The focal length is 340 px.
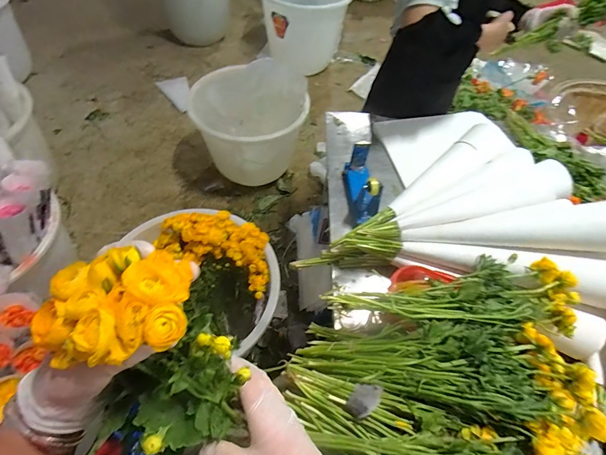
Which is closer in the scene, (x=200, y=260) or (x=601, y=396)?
(x=601, y=396)

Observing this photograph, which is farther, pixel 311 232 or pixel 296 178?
pixel 296 178

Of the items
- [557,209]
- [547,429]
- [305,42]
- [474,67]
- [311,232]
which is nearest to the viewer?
[547,429]

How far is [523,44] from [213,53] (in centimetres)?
223.0

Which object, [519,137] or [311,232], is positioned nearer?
[519,137]

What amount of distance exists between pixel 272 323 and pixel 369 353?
915 mm

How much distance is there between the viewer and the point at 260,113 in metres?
1.887

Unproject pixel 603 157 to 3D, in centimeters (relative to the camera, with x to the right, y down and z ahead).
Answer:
(95.3, -22.3, 108.4)

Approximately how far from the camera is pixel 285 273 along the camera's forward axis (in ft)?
5.306

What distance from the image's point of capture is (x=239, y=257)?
115.0 cm

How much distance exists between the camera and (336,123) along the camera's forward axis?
1078 mm

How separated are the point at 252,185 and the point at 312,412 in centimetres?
144.5

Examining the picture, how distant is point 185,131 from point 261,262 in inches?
55.17

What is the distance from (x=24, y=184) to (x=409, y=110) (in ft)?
4.172

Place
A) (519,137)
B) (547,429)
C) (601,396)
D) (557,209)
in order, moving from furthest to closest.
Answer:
(519,137) > (557,209) > (601,396) > (547,429)

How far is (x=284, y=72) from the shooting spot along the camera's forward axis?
1.817 m

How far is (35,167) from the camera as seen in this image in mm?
1135

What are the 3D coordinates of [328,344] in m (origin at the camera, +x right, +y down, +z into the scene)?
(0.050, 0.230, 0.672)

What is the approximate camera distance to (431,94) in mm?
1057

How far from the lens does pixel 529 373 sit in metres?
0.554

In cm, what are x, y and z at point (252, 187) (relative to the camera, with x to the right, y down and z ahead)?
(-27.8, -22.2, 189.8)

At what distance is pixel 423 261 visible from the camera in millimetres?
722

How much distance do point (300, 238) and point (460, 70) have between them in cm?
81.4
